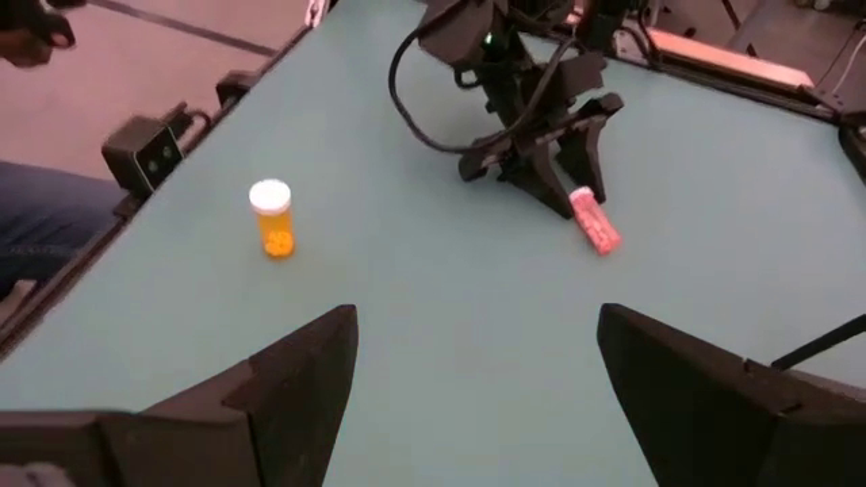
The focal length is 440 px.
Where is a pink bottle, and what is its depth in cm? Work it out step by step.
Position in the image: (590, 217)
Endpoints: (574, 190), (612, 251)
Span in pixels = √((612 − 574)² + (251 − 190)²) = 72 px
True span ≈ 6.6 cm
Depth = focal length × true span ÷ span in pixels = 440 × 6.6 ÷ 72 = 40.3 cm
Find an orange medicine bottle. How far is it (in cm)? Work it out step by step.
Position in the image: (268, 191)
Endpoints: (258, 219), (291, 217)
Span in pixels = √((291 − 258)² + (219 − 217)²) = 33 px
True span ≈ 2.2 cm
Depth = focal length × true span ÷ span in pixels = 440 × 2.2 ÷ 33 = 29.3 cm
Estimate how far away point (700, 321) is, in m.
0.37
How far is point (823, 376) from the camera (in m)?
0.35
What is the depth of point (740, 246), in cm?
43.1
